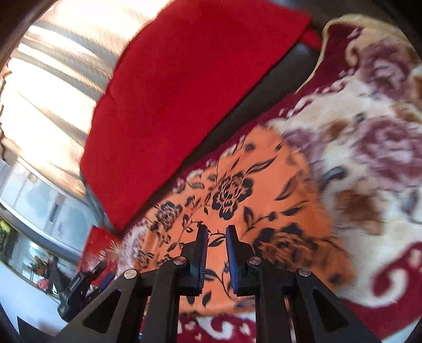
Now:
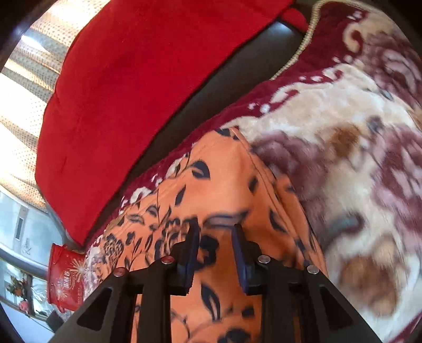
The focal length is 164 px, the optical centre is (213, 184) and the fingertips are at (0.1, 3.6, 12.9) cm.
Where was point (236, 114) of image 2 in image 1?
[271, 117]
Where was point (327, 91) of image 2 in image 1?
[332, 98]
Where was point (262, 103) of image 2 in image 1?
[288, 109]
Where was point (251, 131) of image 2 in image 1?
[281, 128]
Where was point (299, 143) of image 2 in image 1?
[309, 133]
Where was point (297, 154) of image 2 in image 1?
[308, 139]
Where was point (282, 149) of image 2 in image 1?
[299, 137]
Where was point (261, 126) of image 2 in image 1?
[287, 125]
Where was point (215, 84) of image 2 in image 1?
[252, 97]
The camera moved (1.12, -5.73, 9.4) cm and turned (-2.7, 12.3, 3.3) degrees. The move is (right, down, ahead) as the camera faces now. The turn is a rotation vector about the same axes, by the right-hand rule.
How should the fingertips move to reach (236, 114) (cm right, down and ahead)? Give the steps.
Same point in image 1: (271, 117)
Lens distortion: too large to triangulate
Estimated depth ≈ 22.9 cm
Right of the camera ≈ 3.5 cm
Down from the camera ≈ -10.6 cm
Offset = (right, down, depth) − fingertips = (3.5, -10.6, 22.9) − (0.1, 3.6, 12.9) = (3.4, -14.2, 10.0) cm
If I closed now, would that point be between the fingertips? no
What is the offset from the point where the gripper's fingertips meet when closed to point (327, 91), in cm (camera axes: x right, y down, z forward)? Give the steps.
Same point in image 1: (332, 98)
Lens distortion: too large to triangulate
Estimated depth ≈ 14.0 cm
Right of the camera ≈ 14.3 cm
Down from the camera ≈ -11.6 cm
Offset = (right, down, depth) − fingertips = (14.3, -11.6, 14.0) − (0.1, 3.6, 12.9) = (14.2, -15.2, 1.1) cm
If I closed now, would that point be between the fingertips? no
